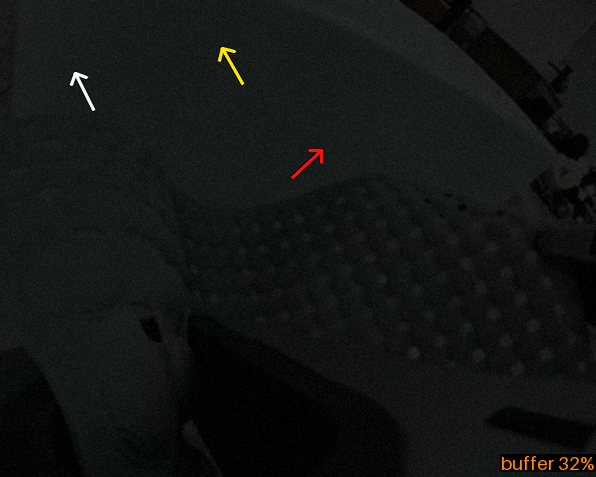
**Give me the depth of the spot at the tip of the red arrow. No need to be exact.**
455 millimetres

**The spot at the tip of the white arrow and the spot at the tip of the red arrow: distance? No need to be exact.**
320 millimetres

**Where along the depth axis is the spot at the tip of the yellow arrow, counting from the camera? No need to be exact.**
257 millimetres

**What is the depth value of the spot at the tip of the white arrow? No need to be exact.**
222 millimetres

